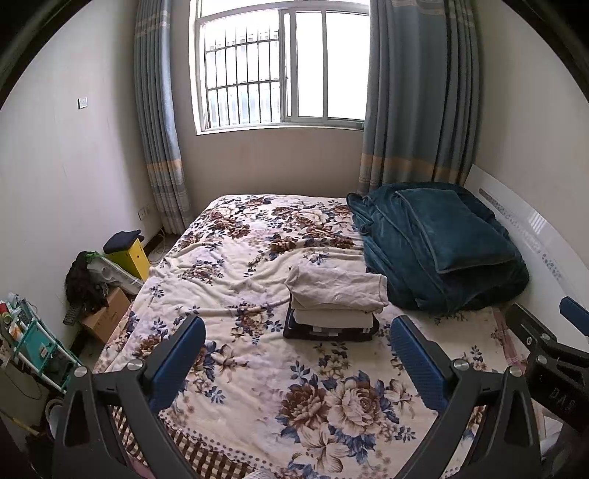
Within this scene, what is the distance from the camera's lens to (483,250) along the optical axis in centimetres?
65.5

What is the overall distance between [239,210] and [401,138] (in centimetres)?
127.0

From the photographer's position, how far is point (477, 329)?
715mm

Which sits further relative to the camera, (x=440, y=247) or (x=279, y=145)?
(x=279, y=145)

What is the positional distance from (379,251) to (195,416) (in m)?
1.001

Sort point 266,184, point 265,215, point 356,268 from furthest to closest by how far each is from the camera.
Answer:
point 266,184, point 265,215, point 356,268

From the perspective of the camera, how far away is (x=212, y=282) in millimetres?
967

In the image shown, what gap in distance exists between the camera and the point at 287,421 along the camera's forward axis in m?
0.517

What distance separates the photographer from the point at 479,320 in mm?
750

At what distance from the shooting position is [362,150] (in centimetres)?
152.4

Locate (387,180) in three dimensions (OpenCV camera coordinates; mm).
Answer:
(678, -521, 1548)

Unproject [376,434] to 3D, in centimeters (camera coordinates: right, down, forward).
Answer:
(23.2, 54.0, 46.7)

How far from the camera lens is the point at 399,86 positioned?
1.138m

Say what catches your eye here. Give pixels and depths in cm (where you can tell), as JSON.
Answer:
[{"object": "barred window", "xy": [280, 66]}, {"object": "cardboard box", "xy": [109, 315], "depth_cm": 112.3}, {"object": "heaped teal blanket", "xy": [438, 251], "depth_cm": 78.4}, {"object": "yellow stool", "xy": [133, 252], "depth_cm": 143.7}, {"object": "floral bedspread", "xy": [258, 372], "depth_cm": 64.7}]

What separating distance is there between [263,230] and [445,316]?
3.447 ft

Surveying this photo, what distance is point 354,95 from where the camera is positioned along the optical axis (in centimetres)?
143.6

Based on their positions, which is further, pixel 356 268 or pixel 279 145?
pixel 279 145

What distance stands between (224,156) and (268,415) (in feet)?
6.192
